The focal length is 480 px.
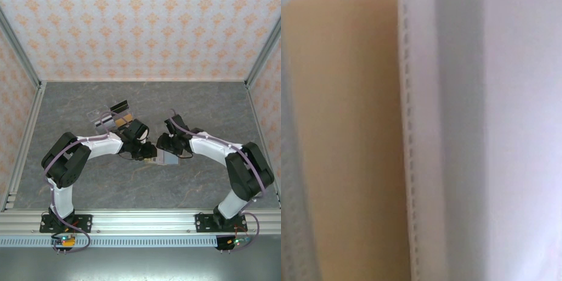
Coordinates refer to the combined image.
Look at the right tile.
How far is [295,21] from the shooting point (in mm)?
79

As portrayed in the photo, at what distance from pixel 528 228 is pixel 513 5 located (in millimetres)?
50

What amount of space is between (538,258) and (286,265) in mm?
60

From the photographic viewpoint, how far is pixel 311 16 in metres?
0.08

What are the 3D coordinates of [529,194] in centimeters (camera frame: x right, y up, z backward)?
(2.5, -1.2, -10.8)

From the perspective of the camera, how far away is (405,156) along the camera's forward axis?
85 mm

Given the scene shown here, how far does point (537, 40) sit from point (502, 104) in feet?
0.06

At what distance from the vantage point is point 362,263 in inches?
3.75

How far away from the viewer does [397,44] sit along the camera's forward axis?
0.291ft

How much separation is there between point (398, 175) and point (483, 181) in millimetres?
17

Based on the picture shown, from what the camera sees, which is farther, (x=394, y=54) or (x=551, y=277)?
(x=551, y=277)

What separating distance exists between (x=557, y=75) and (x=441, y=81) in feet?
0.12

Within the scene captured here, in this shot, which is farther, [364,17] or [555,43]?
[555,43]

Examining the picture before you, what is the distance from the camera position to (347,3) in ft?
0.27

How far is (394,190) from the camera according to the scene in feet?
0.31

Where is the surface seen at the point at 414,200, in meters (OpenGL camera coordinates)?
(-0.001, -0.011, -0.087)

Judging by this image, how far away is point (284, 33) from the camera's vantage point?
0.258ft

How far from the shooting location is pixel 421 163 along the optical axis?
8.7 centimetres

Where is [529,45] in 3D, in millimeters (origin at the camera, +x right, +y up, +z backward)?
(23, 20, -99)

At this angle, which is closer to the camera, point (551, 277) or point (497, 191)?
point (497, 191)
